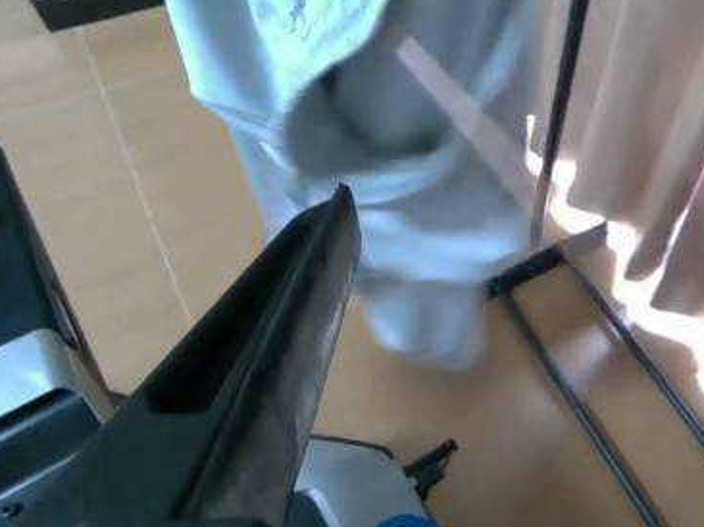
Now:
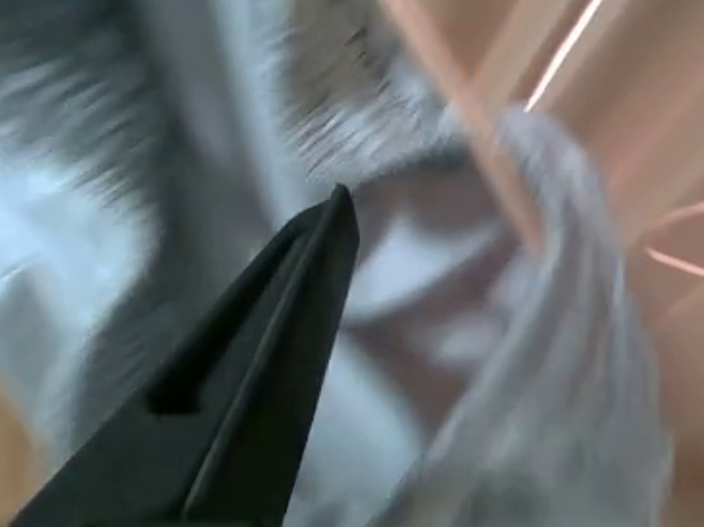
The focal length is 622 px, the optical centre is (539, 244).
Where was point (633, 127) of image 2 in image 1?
out of view
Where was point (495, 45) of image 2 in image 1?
out of view
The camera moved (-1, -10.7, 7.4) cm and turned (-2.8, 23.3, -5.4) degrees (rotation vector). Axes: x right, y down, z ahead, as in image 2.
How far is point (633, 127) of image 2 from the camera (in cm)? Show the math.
Match in image 1: out of view, so can't triangulate
Depth ≈ 58.8 cm
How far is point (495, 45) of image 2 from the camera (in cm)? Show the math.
Match in image 1: out of view, so can't triangulate
Depth ≈ 65.6 cm
